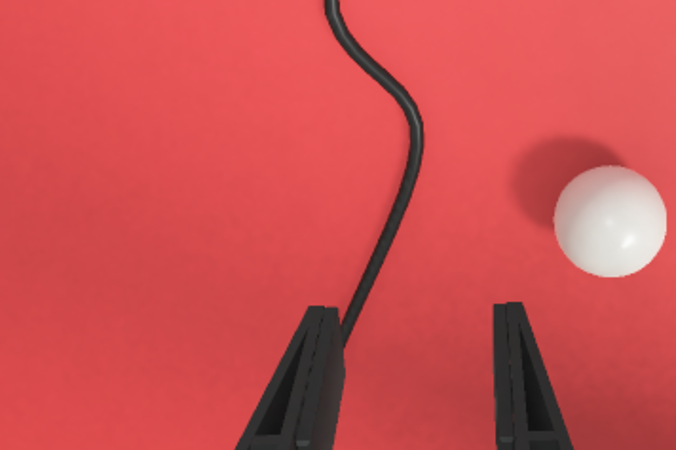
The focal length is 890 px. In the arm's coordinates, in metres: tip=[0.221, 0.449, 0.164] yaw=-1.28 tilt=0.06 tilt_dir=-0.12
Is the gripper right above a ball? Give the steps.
Ball: at (610, 221)
Spot straight below the gripper: (430, 29)
Error right in the image ≈ 0.058 m
Error up in the image ≈ -0.058 m
Image right, in the arm's axes = (cos(yaw), sin(yaw)) = (cos(-1.28), sin(-1.28)) = (0.287, -0.958)
Image up, in the arm's axes = (-sin(yaw), cos(yaw)) = (0.958, 0.287)
Move = error right × image right + error up × image up = 0.058 × (0.287, -0.958) + (-0.058) × (0.958, 0.287) = (-0.039, -0.072) m
Goal = tip + move = (0.221, 0.449) + (-0.039, -0.072) = (0.182, 0.377) m
Distance to move = √((-0.039)² + (-0.072)²) = 0.082 m
Lined up (within 0.02 m)? 0.082 ≥ 0.02, so no
